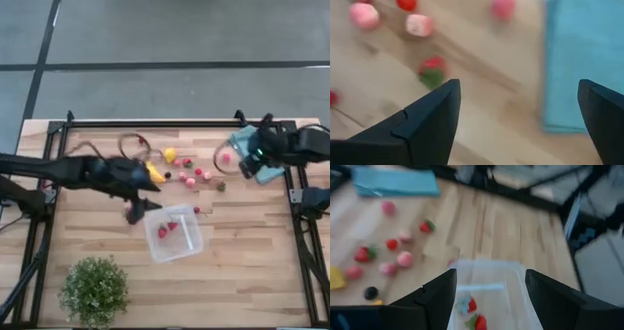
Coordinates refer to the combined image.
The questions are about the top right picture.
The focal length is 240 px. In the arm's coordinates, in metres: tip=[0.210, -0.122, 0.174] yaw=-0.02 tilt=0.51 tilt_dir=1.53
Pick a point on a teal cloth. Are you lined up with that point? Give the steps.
Teal cloth: at (589, 39)
Where the gripper would land: (510, 86)
Error right in the picture ≈ 0.101 m
Error up in the picture ≈ 0.060 m
Picture right, in the arm's axes = (cos(yaw), sin(yaw)) = (cos(-0.02), sin(-0.02)) = (1.000, -0.020)
Picture up, in the arm's axes = (-sin(yaw), cos(yaw)) = (0.020, 1.000)
Move = error right × picture right + error up × picture up = 0.101 × (1.000, -0.020) + 0.060 × (0.020, 1.000) = (0.102, 0.058) m
New position = tip + move = (0.210, -0.122) + (0.102, 0.058) = (0.312, -0.064) m
Distance to move = √(0.102² + 0.058²) = 0.117 m
Lined up (within 0.02 m)? 0.117 ≥ 0.02, so no
